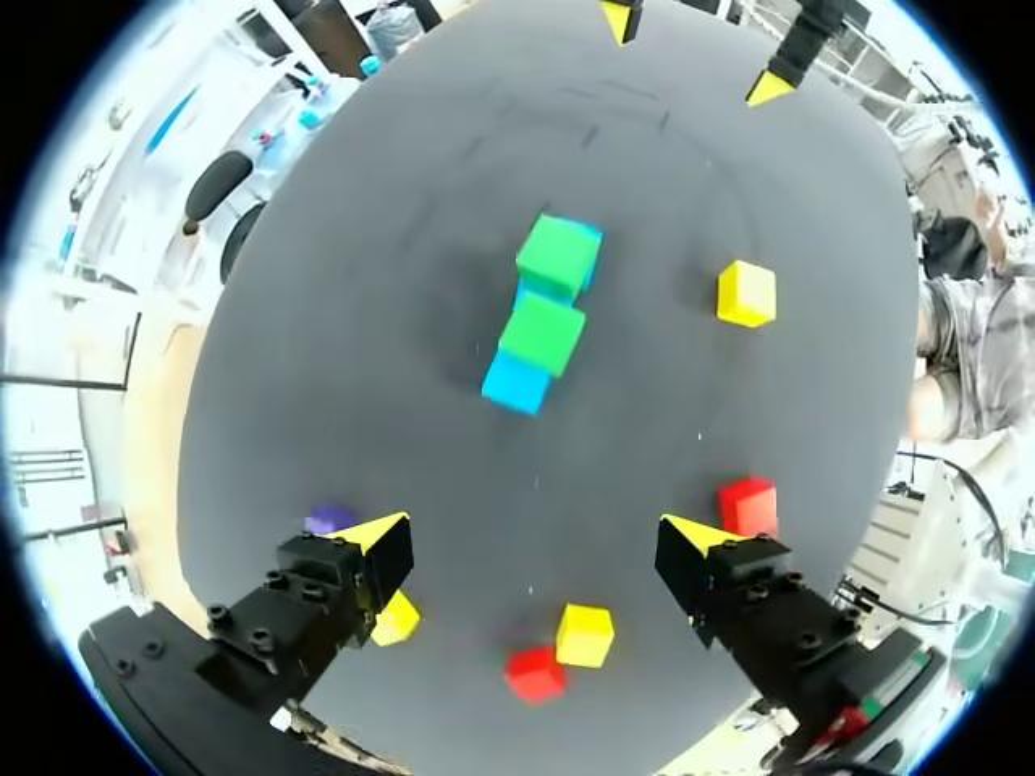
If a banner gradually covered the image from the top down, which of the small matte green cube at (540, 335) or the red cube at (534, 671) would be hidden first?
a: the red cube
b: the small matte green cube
b
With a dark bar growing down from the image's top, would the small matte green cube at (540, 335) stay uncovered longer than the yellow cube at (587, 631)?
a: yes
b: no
b
